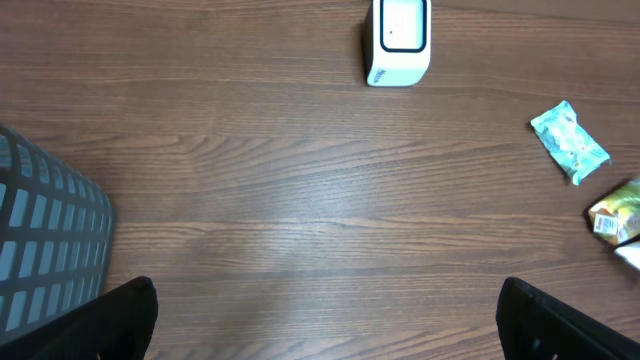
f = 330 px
| depth of point x=462, y=295 | 482 millimeters. |
| straight-line distance point x=170, y=23 to point x=439, y=332 | 615 millimeters. |
| point x=439, y=332 z distance from camera | 467 millimeters. |
| point x=340, y=343 to point x=13, y=120 dist | 539 millimeters. |
| depth of point x=340, y=343 | 444 millimeters. |
| point x=100, y=56 camera range | 472 millimeters. |
| sensor-to-point x=458, y=263 distance | 491 millimeters. |
